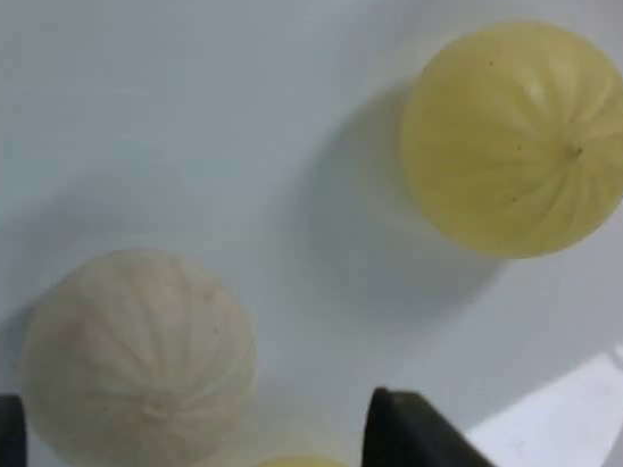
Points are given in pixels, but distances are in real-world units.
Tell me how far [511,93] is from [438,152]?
20 mm

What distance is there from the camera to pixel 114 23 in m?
0.238

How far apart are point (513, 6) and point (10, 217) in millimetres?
137

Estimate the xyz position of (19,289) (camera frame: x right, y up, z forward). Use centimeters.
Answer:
(-6.9, -1.3, 23.8)

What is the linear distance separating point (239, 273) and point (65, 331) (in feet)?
0.178

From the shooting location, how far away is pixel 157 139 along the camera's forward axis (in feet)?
0.804

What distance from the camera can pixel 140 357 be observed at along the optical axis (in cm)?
21.4

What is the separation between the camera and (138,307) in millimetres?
222

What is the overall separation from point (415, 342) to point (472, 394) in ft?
0.069

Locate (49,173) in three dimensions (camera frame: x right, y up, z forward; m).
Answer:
(-0.062, 0.014, 0.237)

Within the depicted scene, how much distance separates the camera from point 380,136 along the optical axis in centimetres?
26.3

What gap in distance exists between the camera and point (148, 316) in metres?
0.221

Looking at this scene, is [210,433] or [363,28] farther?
[363,28]

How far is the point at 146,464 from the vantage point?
8.49 inches

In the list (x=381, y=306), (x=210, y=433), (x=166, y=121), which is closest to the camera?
(x=210, y=433)

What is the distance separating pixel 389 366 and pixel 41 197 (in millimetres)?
99

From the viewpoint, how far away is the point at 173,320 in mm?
225

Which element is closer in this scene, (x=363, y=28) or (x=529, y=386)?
(x=363, y=28)

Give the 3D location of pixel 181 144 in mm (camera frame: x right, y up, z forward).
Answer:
(-31, 22, 247)

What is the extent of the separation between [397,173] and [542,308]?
5.4 cm

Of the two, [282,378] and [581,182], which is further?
[282,378]

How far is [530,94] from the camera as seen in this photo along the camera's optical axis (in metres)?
0.230

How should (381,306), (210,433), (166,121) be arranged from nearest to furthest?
1. (210,433)
2. (166,121)
3. (381,306)
